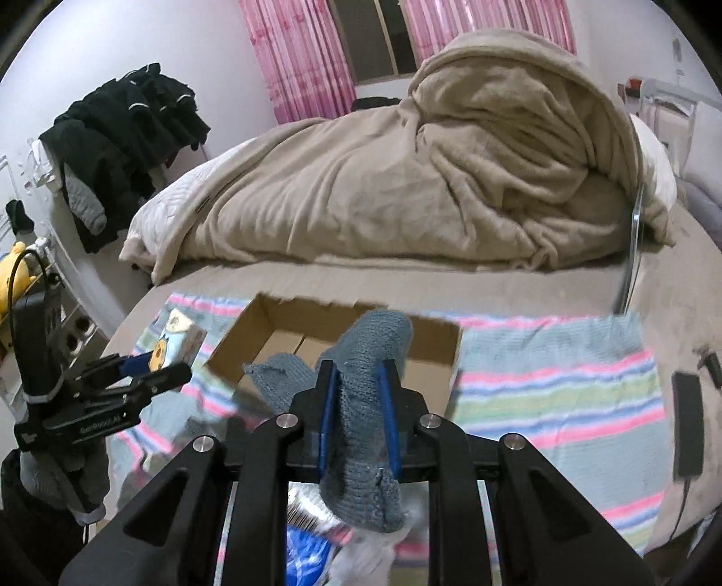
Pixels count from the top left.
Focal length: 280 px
### Say the depth of pixel (161,441). (in millimeters)
289 mm

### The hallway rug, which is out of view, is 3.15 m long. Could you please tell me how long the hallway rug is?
3.15 m long

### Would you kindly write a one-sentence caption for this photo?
A robot gripper holds a grey knitted item near an open cardboard box on a bed.

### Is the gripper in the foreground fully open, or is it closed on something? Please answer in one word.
Closed

### What's the distance from my viewpoint to pixel (396,319) in millimeters?
139 mm

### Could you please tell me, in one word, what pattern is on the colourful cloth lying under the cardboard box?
Striped

### For pixel (139,216) and pixel (237,119), which is farther from the camera?
pixel (237,119)

### Out of pixel (596,294) and the point at pixel (366,433), which is closer in?
the point at pixel (366,433)

